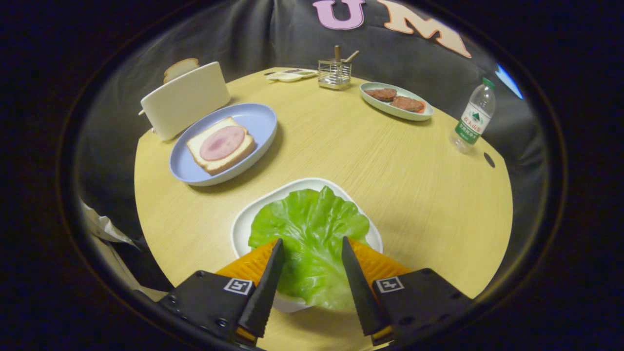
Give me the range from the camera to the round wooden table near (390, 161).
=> 23.2 cm.
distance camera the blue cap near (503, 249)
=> I don't see the blue cap anywhere in the frame.
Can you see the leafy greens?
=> Yes.
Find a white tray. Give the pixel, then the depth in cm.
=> (243, 219), 17.6 cm
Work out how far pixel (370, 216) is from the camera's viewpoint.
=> 18.6 cm.
